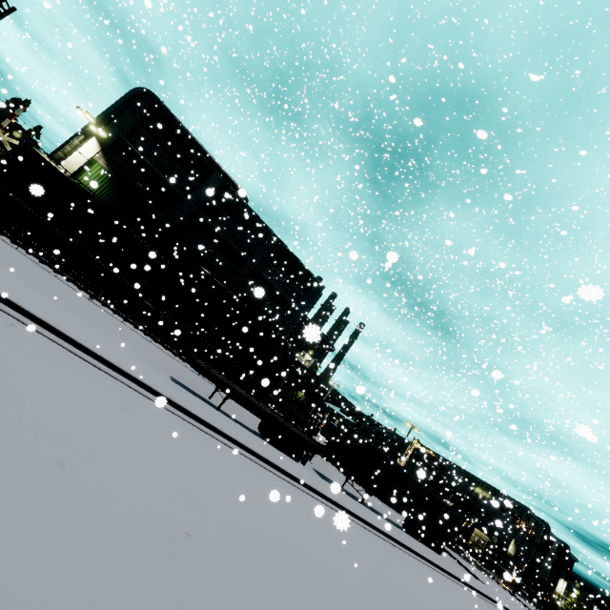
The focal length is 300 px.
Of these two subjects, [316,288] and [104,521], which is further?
[316,288]

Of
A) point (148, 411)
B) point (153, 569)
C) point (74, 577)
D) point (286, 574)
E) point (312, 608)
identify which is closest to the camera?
point (74, 577)

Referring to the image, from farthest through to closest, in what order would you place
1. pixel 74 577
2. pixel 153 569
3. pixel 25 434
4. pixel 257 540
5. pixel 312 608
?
pixel 257 540 → pixel 312 608 → pixel 25 434 → pixel 153 569 → pixel 74 577

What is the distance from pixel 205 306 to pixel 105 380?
16.5 m

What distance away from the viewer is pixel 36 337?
27.6 ft

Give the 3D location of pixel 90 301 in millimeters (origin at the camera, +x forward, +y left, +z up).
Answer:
(17734, 12497, 194)

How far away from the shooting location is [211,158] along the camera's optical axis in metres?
30.1

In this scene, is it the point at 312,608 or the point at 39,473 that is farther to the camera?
the point at 312,608

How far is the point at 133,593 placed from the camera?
12.1 ft

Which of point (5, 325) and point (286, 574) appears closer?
point (286, 574)

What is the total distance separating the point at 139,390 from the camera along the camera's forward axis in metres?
10.2

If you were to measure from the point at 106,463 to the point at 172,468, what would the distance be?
1930mm

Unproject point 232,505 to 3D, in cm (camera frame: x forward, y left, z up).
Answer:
(759, 182, -500)

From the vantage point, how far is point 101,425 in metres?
6.65

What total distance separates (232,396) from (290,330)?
59.9ft

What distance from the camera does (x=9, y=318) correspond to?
8281 mm

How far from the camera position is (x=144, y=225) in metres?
27.2

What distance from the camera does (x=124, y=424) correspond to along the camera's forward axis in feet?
24.5

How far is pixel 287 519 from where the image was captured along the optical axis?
928 cm

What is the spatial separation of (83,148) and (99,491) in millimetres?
29101

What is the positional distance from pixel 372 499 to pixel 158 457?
2744 centimetres

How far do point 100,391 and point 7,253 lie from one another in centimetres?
1199

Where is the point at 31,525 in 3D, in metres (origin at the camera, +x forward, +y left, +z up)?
(3.57, 3.20, -2.58)
